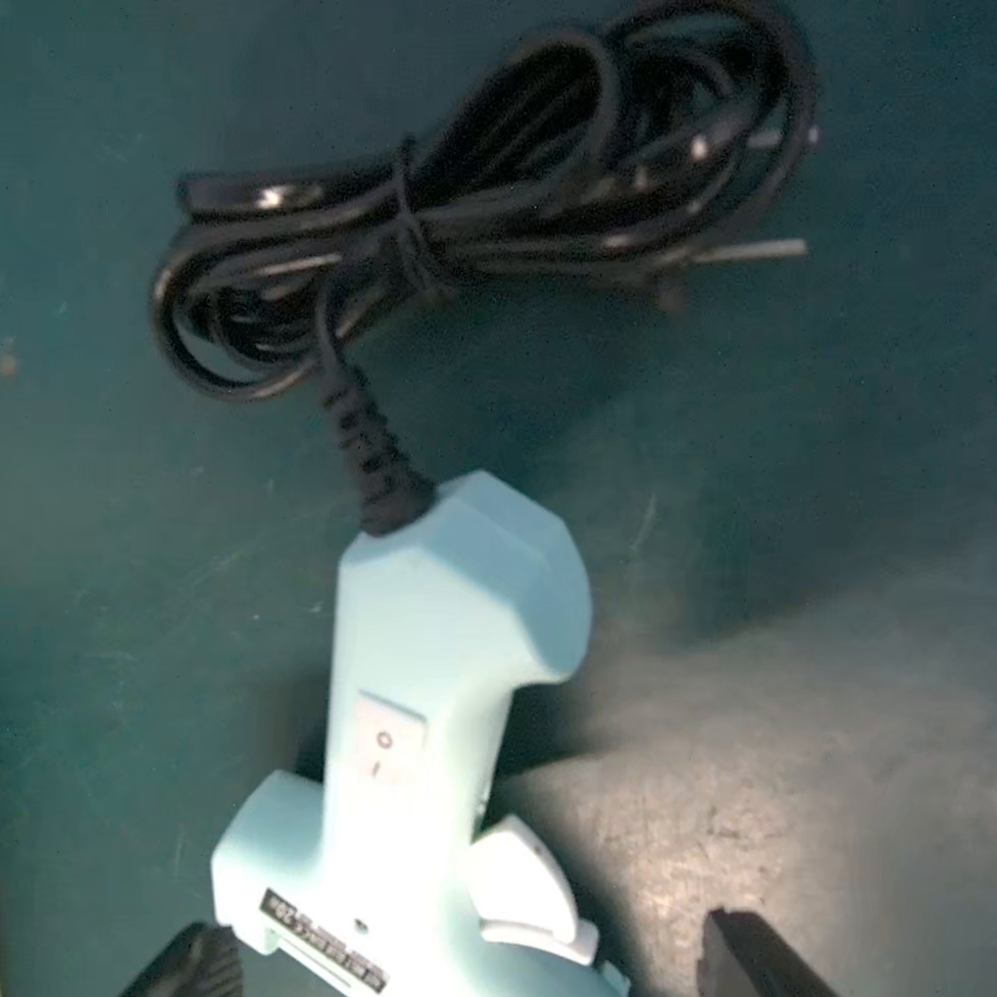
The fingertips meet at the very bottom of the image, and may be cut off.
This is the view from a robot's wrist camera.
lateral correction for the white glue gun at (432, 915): left by 0.005 meters
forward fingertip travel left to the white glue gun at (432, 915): 0.016 meters
